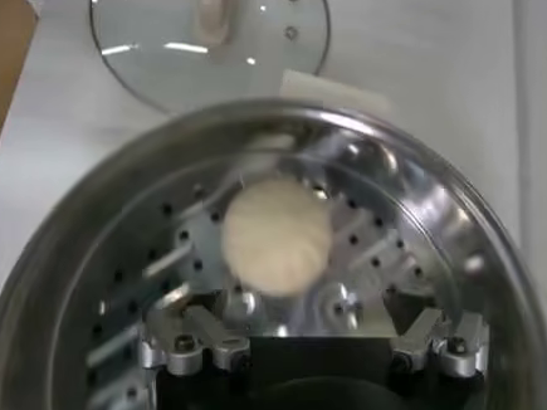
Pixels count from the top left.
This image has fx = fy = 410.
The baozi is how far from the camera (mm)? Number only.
253
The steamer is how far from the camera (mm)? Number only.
250
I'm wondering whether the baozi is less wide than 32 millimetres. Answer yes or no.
No.
